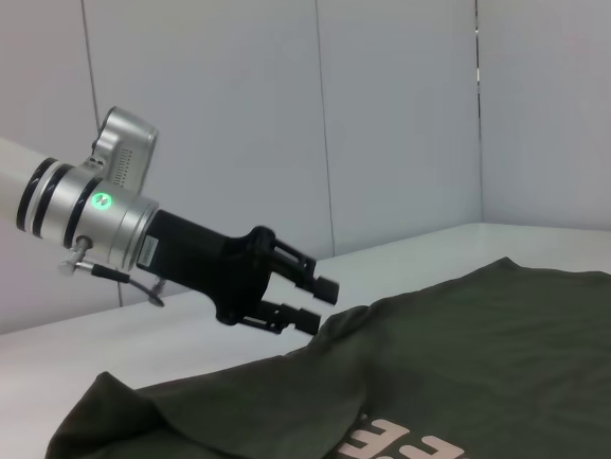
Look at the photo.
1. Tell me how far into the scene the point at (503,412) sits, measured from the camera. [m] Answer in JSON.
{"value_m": 0.455}
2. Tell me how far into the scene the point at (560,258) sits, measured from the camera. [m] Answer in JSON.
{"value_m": 0.929}
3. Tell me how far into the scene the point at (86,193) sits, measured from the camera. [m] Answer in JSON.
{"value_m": 0.443}
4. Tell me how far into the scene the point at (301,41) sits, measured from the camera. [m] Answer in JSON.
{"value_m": 1.043}
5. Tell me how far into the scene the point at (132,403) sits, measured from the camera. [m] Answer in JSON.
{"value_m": 0.456}
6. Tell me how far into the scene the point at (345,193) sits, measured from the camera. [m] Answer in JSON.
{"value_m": 1.117}
